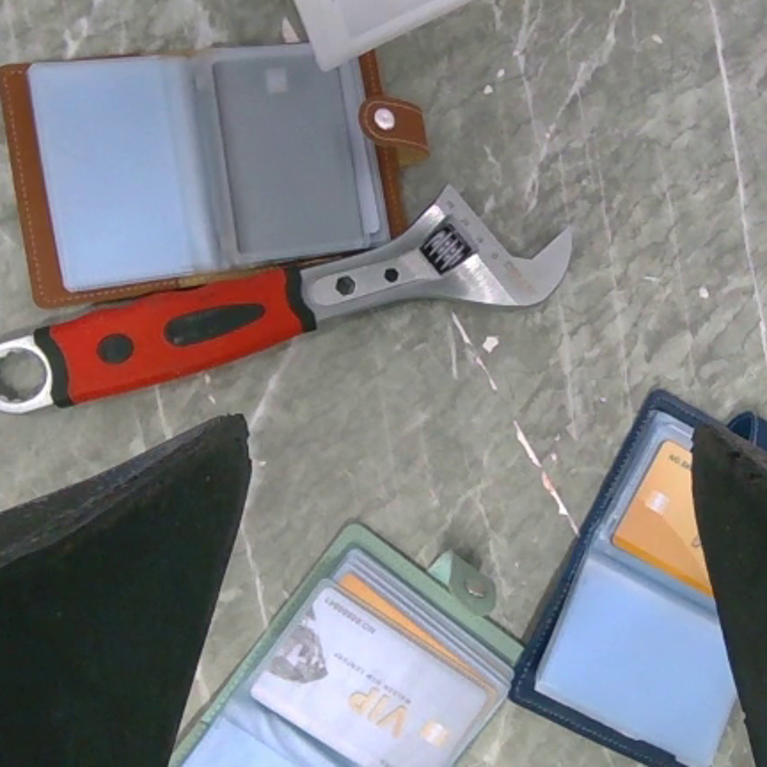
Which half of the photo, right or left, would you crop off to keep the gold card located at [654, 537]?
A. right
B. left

B

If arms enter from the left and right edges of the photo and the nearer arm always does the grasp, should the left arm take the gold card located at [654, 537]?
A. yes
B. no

B

